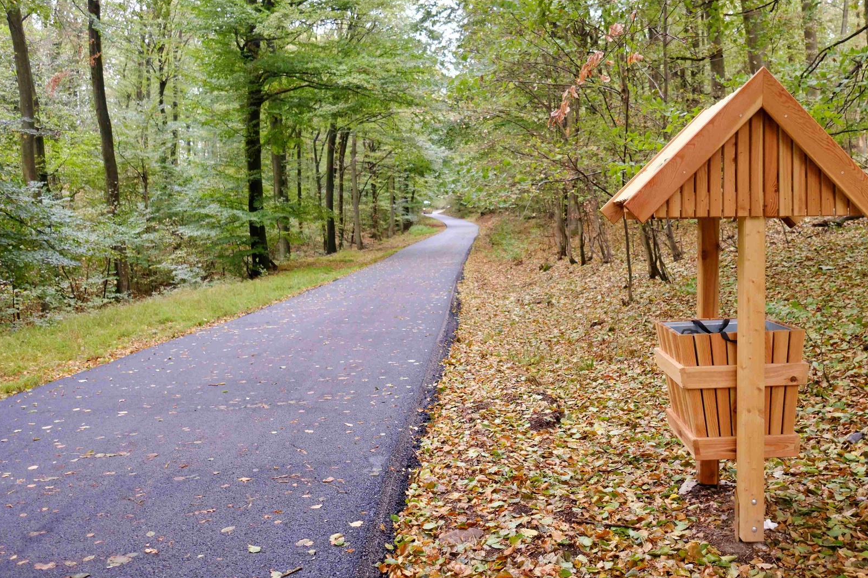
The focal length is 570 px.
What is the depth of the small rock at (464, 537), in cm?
384.4
